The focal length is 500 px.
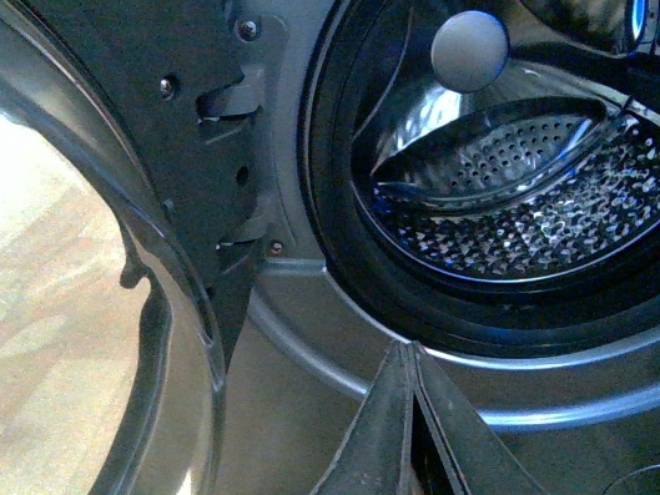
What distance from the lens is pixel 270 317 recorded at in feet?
1.272

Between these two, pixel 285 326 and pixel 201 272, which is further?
pixel 285 326

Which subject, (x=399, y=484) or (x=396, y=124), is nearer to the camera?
(x=399, y=484)

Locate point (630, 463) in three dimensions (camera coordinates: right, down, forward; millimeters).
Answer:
(292, 209, 460)

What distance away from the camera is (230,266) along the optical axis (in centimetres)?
30.4

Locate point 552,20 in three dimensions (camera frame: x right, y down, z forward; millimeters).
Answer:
(314, -321, 698)

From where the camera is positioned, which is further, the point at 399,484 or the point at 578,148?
the point at 578,148

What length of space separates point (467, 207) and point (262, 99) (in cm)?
55.6

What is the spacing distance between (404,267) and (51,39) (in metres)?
0.323

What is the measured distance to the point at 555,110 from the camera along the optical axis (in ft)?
2.542

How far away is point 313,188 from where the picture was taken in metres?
0.338

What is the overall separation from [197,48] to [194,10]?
0.051 ft

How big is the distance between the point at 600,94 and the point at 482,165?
20.3 cm

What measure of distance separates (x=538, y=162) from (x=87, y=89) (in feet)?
2.456

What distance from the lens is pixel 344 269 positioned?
37.6cm

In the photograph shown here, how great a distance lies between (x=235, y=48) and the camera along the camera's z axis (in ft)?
0.930

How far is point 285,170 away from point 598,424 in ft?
1.198

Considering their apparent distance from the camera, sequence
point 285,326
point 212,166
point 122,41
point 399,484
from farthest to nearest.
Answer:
point 285,326 > point 212,166 > point 122,41 > point 399,484

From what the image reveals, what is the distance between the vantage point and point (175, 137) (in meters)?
0.231

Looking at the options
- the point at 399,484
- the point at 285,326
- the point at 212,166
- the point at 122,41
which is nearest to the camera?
the point at 399,484

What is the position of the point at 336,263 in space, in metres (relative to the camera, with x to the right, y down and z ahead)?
(0.005, 0.012, 0.373)

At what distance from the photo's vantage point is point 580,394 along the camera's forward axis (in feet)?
1.398

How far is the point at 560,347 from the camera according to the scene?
0.416 metres
